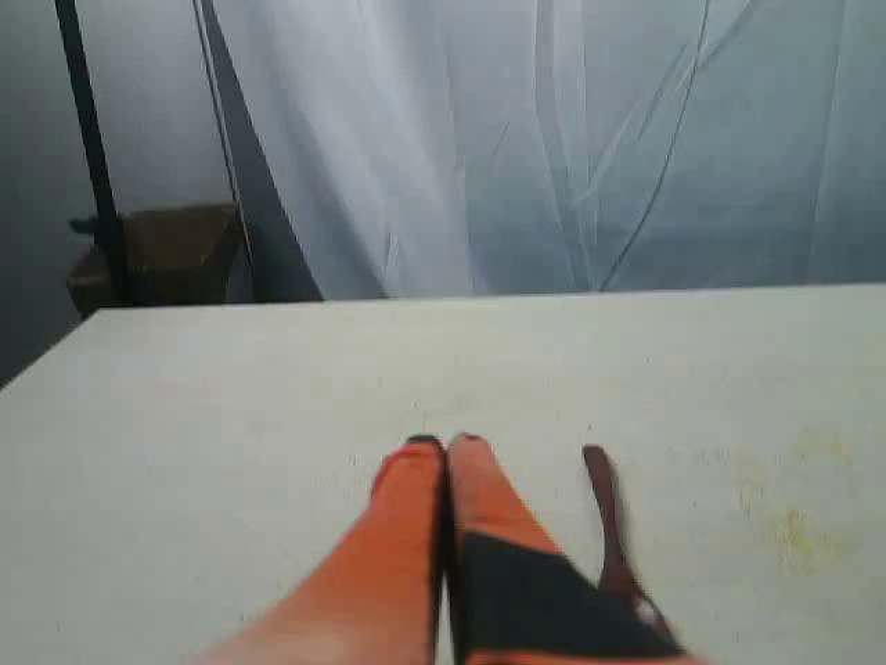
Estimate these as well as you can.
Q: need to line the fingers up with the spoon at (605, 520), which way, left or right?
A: right
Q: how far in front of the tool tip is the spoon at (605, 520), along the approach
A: 23 centimetres
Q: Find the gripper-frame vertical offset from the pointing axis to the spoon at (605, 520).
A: down: 19 centimetres
